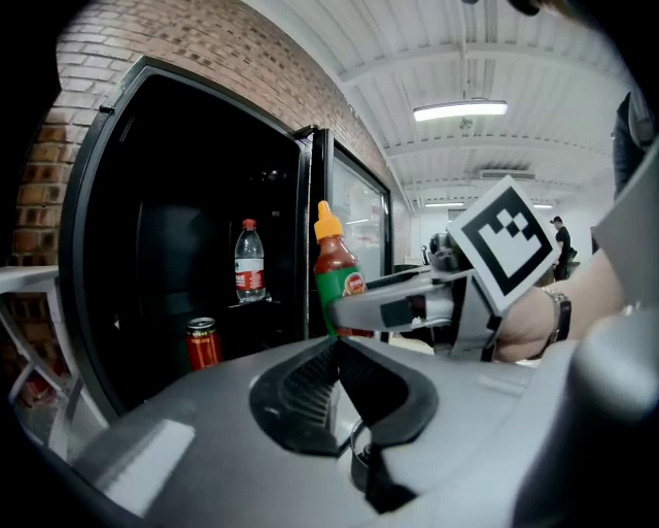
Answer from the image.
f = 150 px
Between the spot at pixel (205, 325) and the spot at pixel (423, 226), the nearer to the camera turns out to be the spot at pixel (205, 325).
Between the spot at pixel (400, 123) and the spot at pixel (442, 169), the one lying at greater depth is the spot at pixel (442, 169).
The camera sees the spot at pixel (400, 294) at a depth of 0.107 m.
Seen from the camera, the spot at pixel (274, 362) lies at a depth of 0.068 m.
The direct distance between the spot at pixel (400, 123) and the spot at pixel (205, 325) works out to 3.108 m.
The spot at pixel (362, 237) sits 0.441 m from the camera.
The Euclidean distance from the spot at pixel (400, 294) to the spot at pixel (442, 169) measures 4.279 m.
